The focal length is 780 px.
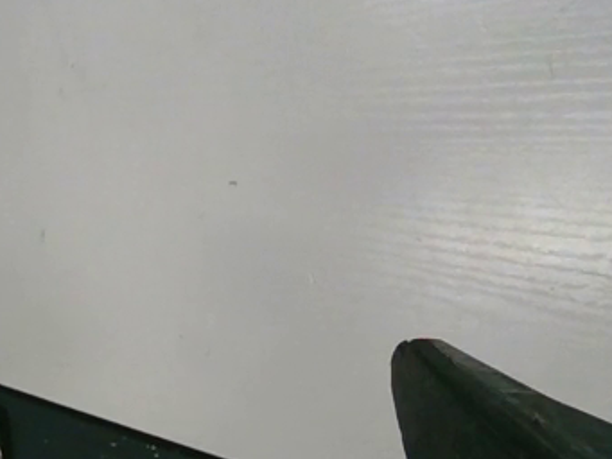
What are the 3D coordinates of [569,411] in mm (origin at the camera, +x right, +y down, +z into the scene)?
(34, 24, 108)

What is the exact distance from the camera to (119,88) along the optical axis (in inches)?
14.94

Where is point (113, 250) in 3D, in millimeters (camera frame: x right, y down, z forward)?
(-105, 11, 410)

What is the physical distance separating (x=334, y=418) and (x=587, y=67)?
0.179 metres

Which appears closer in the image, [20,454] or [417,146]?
[417,146]

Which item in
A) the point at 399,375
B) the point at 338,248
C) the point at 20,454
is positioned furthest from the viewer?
the point at 20,454

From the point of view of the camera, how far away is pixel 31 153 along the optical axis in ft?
1.423

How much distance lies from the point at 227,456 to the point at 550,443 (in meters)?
0.323

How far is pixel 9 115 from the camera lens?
0.438 meters

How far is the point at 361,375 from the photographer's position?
1.103 feet

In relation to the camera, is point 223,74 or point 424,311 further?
point 223,74

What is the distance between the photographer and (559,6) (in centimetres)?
25.9

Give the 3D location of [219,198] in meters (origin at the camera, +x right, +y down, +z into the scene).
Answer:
(-0.041, -0.015, 0.359)

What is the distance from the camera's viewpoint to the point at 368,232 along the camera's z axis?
1.041 ft

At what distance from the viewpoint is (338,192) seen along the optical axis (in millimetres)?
321

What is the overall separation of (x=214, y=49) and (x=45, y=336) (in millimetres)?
230

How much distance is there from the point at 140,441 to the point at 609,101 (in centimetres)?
30.6

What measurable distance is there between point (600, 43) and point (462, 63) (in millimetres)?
44

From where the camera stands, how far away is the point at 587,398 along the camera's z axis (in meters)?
0.284

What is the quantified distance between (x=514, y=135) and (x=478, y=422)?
182 mm

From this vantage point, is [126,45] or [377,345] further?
[126,45]

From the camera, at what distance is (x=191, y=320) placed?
38.8cm

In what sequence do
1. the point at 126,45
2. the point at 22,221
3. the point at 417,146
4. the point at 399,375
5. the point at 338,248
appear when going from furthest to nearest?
the point at 22,221
the point at 126,45
the point at 338,248
the point at 417,146
the point at 399,375
